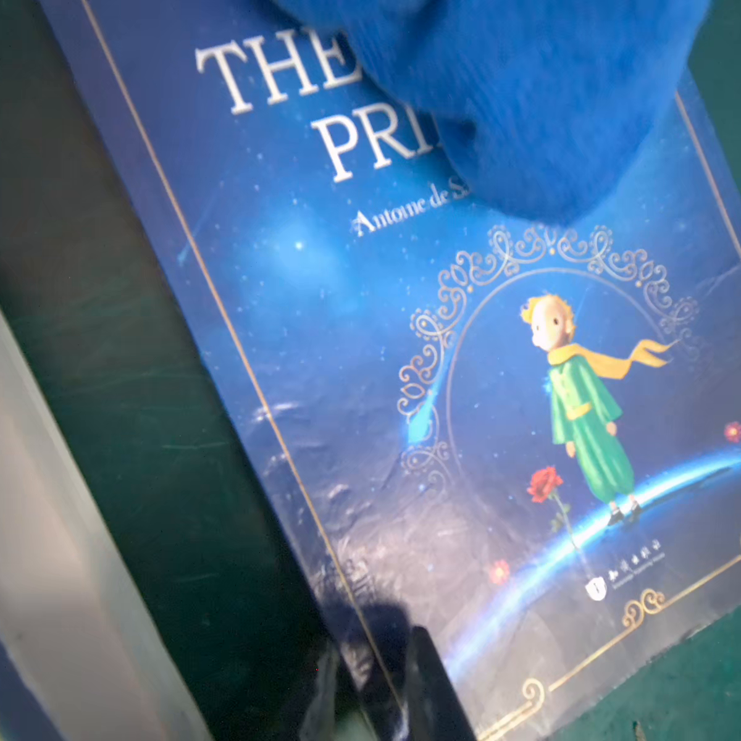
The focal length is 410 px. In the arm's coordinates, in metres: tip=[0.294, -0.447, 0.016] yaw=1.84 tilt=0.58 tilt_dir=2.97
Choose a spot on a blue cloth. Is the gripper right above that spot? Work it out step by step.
Blue cloth: pixel (524, 97)
Spot straight below the gripper: (375, 616)
Offset right in the image ~ 0.028 m
Offset up in the image ~ 0.108 m
Image right, in the arm's axes = (cos(yaw), sin(yaw)) = (cos(1.84), sin(1.84)) = (-0.266, 0.964)
Image up, in the arm's axes = (-sin(yaw), cos(yaw)) = (-0.964, -0.266)
Move = offset right * image right + offset up * image up = 0.028 * (-0.266, 0.964) + 0.108 * (-0.964, -0.266) = (-0.112, -0.002) m
New position = tip + move = (0.294, -0.447) + (-0.112, -0.002) = (0.182, -0.449) m
Length of the move = sqrt((-0.112)**2 + (-0.002)**2) = 0.112 m
Lined up (within 0.02 m)? 0.112 >= 0.02, so no
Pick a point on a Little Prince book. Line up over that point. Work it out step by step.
Little Prince book: pixel (425, 396)
Spot straight below the gripper: (375, 616)
Offset right in the image ~ 0.013 m
Offset up in the image ~ 0.047 m
Image right, in the arm's axes = (cos(yaw), sin(yaw)) = (cos(1.84), sin(1.84)) = (-0.266, 0.964)
Image up, in the arm's axes = (-sin(yaw), cos(yaw)) = (-0.964, -0.266)
Move = offset right * image right + offset up * image up = 0.013 * (-0.266, 0.964) + 0.047 * (-0.964, -0.266) = (-0.049, 0.000) m
New position = tip + move = (0.294, -0.447) + (-0.049, 0.000) = (0.245, -0.447) m
Length of the move = sqrt((-0.049)**2 + 0.000**2) = 0.049 m
Lined up to begin with (within 0.02 m)? 0.049 >= 0.02, so no
